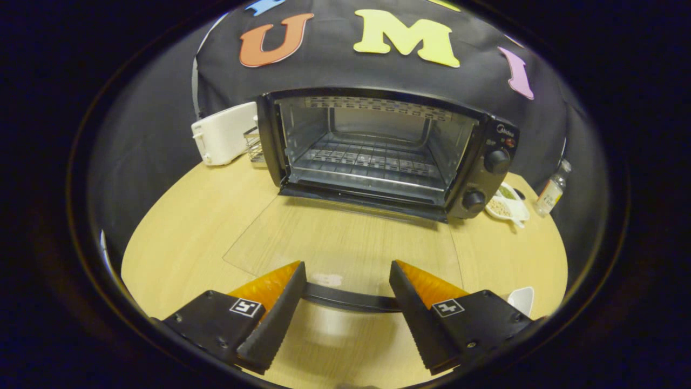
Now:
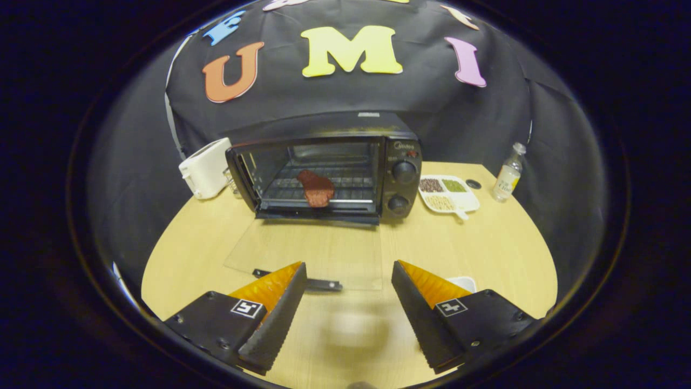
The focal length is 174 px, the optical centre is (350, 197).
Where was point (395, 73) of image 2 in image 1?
[452, 66]
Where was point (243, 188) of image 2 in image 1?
[272, 151]
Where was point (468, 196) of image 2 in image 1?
[519, 205]
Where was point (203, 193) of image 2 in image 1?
[214, 159]
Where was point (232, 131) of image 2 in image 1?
[263, 98]
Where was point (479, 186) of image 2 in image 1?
[523, 197]
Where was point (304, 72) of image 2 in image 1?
[356, 47]
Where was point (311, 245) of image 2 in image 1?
[352, 237]
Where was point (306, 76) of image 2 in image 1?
[358, 51]
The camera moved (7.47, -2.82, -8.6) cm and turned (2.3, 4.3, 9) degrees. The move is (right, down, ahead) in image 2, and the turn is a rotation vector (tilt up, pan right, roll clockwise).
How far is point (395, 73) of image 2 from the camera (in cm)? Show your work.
Same point in image 1: (452, 66)
Lens distortion: too large to triangulate
Depth by eye ~ 45.4 cm
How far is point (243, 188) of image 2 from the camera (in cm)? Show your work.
Same point in image 1: (272, 151)
Lens distortion: too large to triangulate
Depth by eye ~ 30.4 cm
